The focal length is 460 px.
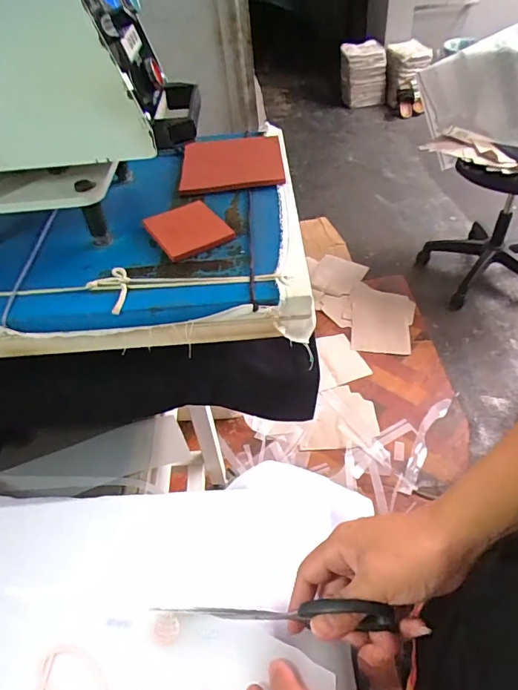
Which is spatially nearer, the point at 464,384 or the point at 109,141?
the point at 109,141

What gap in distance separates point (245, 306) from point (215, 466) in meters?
0.818

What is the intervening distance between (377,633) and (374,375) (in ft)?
4.280

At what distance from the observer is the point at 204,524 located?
0.408 meters

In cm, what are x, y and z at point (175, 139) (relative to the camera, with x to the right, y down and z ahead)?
(-8.5, -21.0, 46.6)

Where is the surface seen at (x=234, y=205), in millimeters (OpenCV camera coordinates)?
(-30, -171, 559)

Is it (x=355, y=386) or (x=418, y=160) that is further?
(x=418, y=160)

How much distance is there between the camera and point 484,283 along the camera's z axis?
6.121 ft

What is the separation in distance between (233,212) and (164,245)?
101mm

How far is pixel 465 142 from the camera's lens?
1614 mm

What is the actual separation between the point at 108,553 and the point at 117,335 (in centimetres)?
20.1

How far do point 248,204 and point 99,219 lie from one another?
0.571 ft

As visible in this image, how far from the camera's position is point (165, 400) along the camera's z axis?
54.8cm

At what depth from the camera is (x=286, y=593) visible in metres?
0.363

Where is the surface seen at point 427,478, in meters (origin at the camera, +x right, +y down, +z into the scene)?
(0.488, 0.387, 1.320)

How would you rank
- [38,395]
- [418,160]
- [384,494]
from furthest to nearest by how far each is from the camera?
[418,160] → [384,494] → [38,395]

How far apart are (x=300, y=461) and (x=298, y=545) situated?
1.007 meters

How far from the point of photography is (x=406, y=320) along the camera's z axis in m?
1.754

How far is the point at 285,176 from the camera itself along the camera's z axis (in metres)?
0.585

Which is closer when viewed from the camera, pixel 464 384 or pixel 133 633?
pixel 133 633

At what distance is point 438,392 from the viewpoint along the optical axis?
154.4 centimetres

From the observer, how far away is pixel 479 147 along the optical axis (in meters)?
1.577

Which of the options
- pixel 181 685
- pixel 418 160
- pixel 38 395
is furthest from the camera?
pixel 418 160
